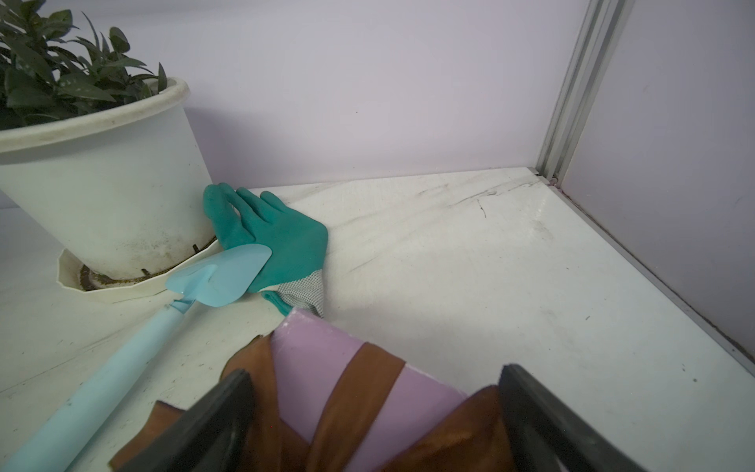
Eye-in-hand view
> In this image, how far are the gripper's fingertips from the white flowerpot?
Around 24.6 cm
